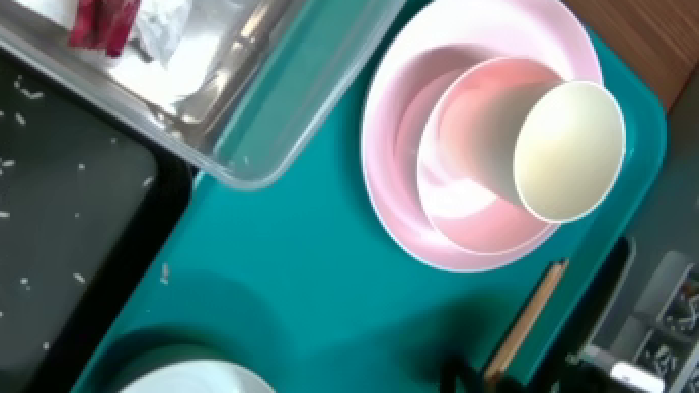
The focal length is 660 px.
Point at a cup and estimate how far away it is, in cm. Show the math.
Position in the image: (533, 128)
Edge pixels: (450, 86), (617, 178)
Size in the image = sqrt((617 - 450)**2 + (178 - 86)**2) = 191 px
True size ~ 10.6 cm
Depth = focal length * true size / size in the image = 660 * 10.6 / 191 = 36.6 cm
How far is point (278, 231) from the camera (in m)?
0.403
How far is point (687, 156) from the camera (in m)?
0.477
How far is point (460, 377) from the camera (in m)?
0.444
